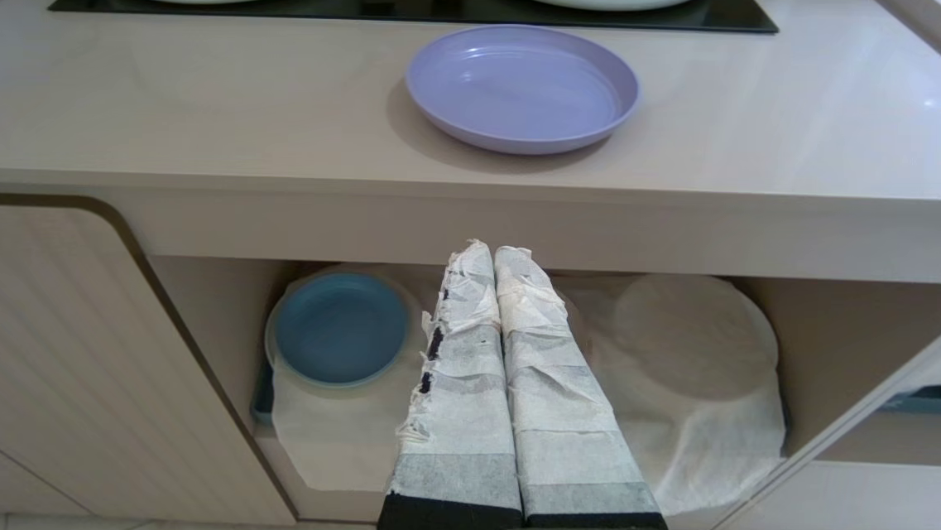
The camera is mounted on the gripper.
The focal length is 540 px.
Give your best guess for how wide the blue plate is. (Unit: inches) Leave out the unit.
8.0

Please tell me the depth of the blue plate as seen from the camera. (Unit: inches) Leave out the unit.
32.8

